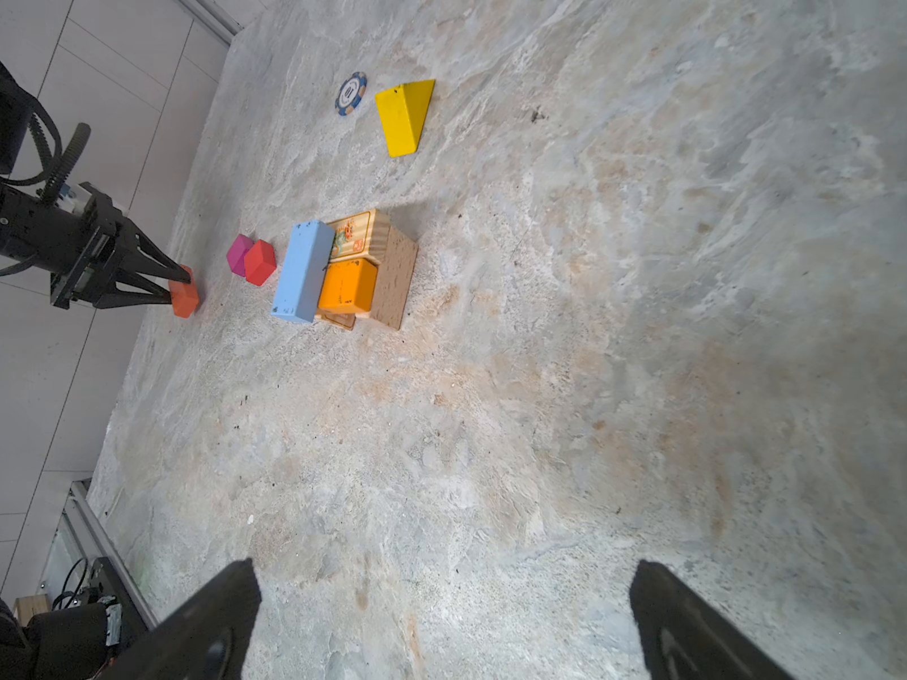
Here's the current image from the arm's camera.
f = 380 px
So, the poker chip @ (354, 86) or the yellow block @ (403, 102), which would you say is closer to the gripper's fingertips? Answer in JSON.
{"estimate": "yellow block"}

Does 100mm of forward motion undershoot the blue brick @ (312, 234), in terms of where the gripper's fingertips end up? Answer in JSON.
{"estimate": true}

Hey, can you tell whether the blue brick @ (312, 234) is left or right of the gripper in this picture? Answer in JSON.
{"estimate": "left"}

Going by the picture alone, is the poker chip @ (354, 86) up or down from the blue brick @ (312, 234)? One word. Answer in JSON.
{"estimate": "up"}

